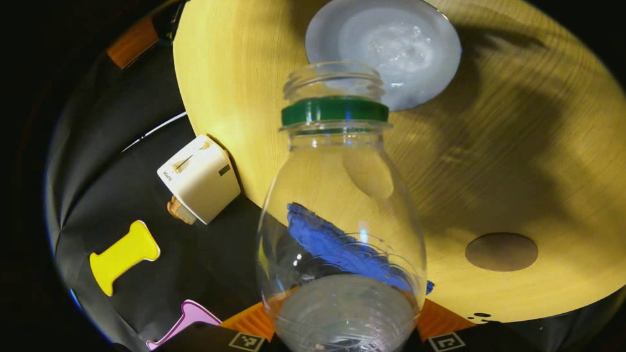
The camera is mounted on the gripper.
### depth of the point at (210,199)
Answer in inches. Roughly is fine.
18 in or so.

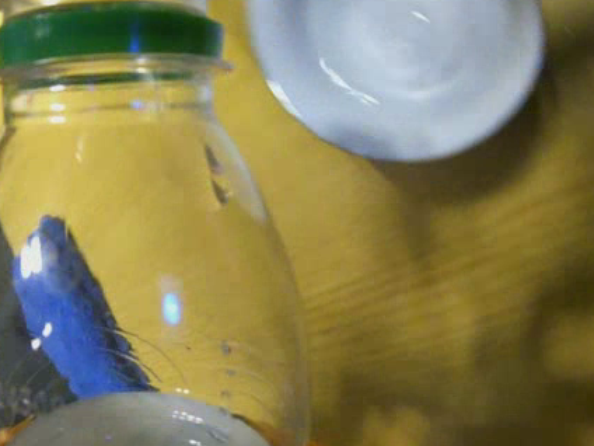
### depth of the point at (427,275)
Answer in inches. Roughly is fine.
7 in or so.

